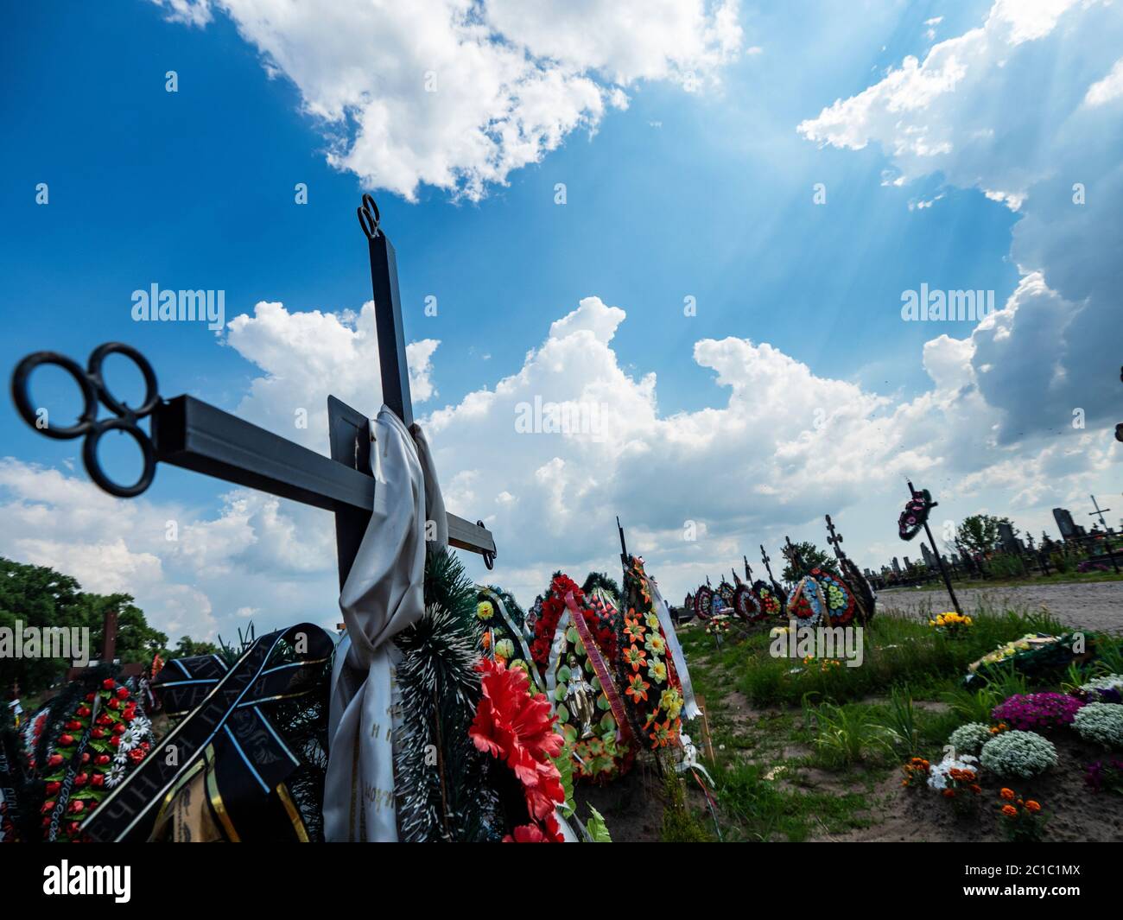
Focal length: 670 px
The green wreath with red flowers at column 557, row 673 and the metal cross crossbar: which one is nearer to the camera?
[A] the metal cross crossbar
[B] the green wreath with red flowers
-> A
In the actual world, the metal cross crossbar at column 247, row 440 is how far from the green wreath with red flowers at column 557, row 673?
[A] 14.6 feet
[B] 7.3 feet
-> B
